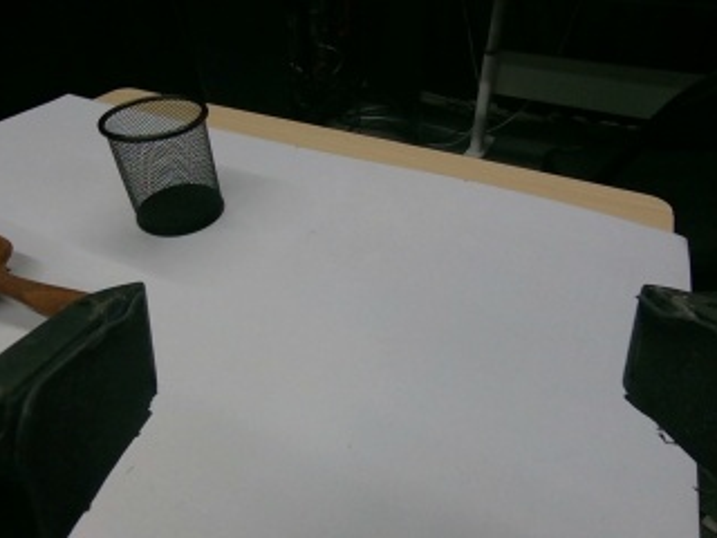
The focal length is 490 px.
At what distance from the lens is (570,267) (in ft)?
1.304

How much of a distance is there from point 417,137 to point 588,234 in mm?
1600

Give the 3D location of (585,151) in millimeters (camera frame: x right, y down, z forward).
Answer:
(468, -243, 1013)

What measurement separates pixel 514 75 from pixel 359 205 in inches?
54.12

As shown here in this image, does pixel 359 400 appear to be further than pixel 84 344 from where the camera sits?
Yes

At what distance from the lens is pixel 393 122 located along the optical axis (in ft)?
6.732

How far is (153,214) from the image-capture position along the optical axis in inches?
16.58

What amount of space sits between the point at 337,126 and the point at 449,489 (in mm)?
1890

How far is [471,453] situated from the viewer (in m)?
0.277

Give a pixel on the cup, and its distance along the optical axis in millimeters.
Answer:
(164,164), 391 millimeters

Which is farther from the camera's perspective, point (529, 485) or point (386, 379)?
point (386, 379)

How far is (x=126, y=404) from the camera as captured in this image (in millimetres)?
75

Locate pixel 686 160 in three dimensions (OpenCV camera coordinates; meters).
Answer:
(0.653, -0.217, 0.980)

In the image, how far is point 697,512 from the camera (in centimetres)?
25.3

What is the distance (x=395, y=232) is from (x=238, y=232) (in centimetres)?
14.1

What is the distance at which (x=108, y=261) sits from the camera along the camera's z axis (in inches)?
16.12

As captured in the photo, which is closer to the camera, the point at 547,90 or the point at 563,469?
the point at 563,469

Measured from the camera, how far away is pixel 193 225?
1.429 feet
